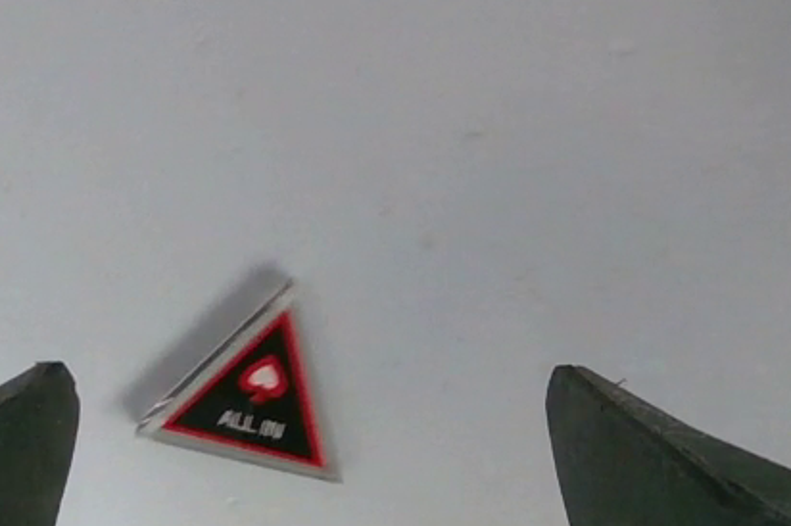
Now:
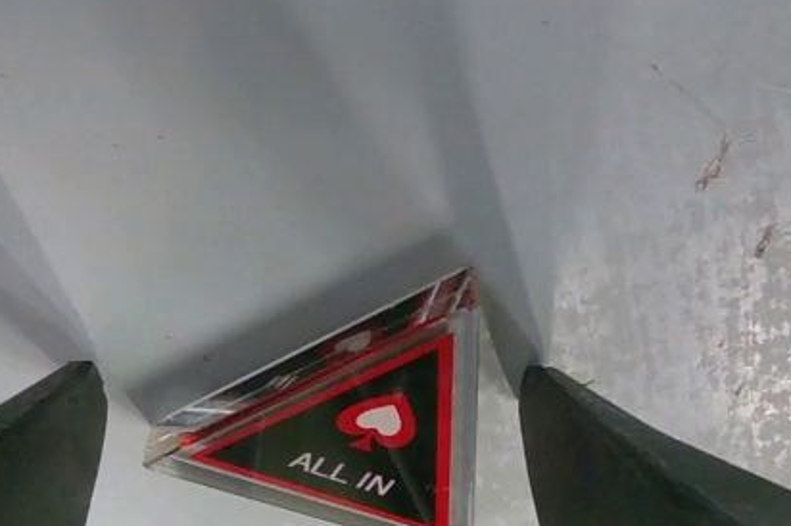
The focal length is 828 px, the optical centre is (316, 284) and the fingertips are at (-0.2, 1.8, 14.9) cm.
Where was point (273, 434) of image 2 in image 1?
[205, 399]
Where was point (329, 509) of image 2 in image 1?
[251, 456]
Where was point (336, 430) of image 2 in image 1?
[240, 390]
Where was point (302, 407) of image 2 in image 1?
[218, 377]
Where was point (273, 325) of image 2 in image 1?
[198, 332]
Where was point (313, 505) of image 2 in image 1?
[242, 454]
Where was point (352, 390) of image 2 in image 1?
[243, 358]
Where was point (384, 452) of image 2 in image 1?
[272, 402]
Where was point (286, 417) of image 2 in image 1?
[210, 385]
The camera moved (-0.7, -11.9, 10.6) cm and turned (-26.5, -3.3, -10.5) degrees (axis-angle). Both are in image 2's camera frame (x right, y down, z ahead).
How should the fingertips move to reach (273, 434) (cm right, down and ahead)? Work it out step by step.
In image 1: (205, 399)
Lens distortion: small
With the camera's turn undone = (205, 399) rotated by (26.5, 3.3, 10.5) degrees = (266, -11)
Shift in y = -11 - 434 = -445 px
Pixels from centre = -11 - 284 = -295 px
Depth = (focal length * move down - pixels from centre * move ahead) / shift = (828 * (-11.9) - (-295) * 10.6) / (-445) = (-9853.2 - (-3127)) / (-445) = -6726.2 / (-445) = 15.1 cm
Right of the camera = (x - centre x) * depth / focal length = (273 - 316) * 15.1 / 828 = -0.8 cm
Down from the camera = (y - centre y) * depth / focal length = (434 - 284) * 15.1 / 828 = 2.7 cm
From the fingertips = (right, down, depth) - fingertips = (-0.8, 2.7, 15.1) - (-0.2, 1.8, 14.9) = (-0.6, 0.9, 0.2) cm
Would the fingertips close on that exact spot? yes
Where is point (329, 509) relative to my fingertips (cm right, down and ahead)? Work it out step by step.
In image 1: (251, 456)
Lens distortion: small
With the camera's turn undone = (251, 456) rotated by (26.5, 3.3, 10.5) degrees = (304, 57)
Shift in y = 57 - 509 = -452 px
Pixels from centre = 57 - 284 = -227 px
Depth = (focal length * move down - pixels from centre * move ahead) / shift = (828 * (-11.9) - (-227) * 10.6) / (-452) = (-9853.2 - (-2406.2)) / (-452) = -7447 / (-452) = 16.5 cm
Right of the camera = (x - centre x) * depth / focal length = (329 - 316) * 16.5 / 828 = 0.3 cm
Down from the camera = (y - centre y) * depth / focal length = (509 - 284) * 16.5 / 828 = 4.5 cm
From the fingertips = (right, down, depth) - fingertips = (0.3, 4.5, 16.5) - (-0.2, 1.8, 14.9) = (0.5, 2.7, 1.6) cm
Would the fingertips close on that exact spot? no
